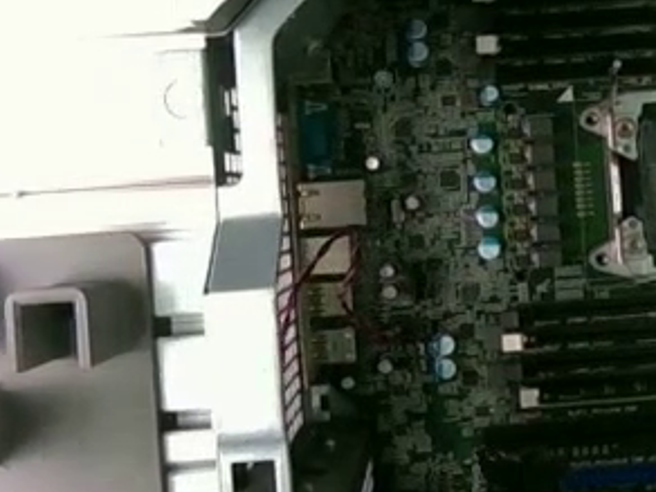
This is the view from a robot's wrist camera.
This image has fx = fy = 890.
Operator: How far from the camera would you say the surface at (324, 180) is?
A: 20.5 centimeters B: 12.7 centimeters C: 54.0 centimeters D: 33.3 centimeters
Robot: D
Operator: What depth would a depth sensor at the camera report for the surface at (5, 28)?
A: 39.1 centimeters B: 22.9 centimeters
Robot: A
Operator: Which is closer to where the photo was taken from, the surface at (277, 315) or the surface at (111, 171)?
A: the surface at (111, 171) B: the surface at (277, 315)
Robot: B
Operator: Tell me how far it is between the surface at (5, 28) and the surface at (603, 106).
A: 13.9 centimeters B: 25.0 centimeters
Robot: B
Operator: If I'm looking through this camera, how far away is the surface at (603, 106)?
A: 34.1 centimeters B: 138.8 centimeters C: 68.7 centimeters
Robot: A
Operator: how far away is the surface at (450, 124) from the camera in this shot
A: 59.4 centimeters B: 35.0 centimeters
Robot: B
